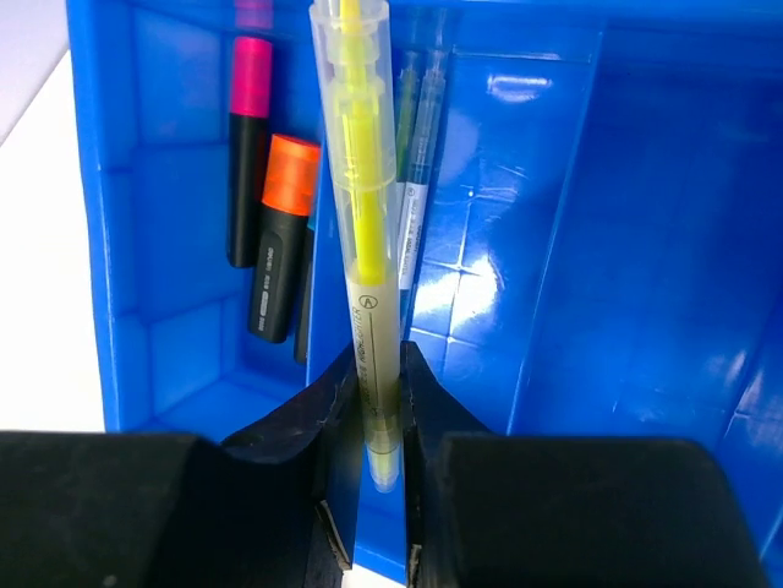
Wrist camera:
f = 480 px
In camera coordinates, the pink-capped black highlighter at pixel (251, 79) has a depth of 208mm.
For the fingertips to be even with the blue rectangular plastic tray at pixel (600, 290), the arm must advance 47mm.
Laterally, the blue rectangular plastic tray lies away from the gripper tips by 88mm right.
The TCP must translate sideways to align with the pink-capped black highlighter, by 61mm left.
